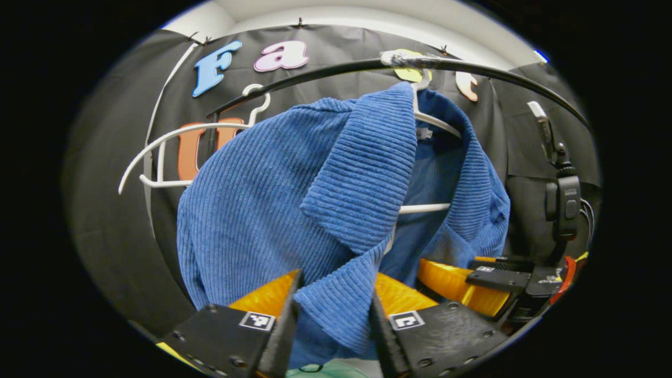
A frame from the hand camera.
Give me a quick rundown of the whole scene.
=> A blue ribbed garment hangs on a white hanger from a dark curved rod, with an empty white hanger to its left. Behind it is a black backdrop with colorful letters on it. Black and orange gripper fingers reach in from the bottom, and more black and orange hardware is at the right.
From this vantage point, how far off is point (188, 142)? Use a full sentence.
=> Measured from the camera, point (188, 142) is 46.1 centimetres away.
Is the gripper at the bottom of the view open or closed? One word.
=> Open
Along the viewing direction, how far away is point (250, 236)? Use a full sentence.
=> Relative to the camera, point (250, 236) sits at a depth of 10.6 centimetres.
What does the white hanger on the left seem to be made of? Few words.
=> Looks like white plastic
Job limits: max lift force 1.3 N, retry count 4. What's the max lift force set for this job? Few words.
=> 1.3 N
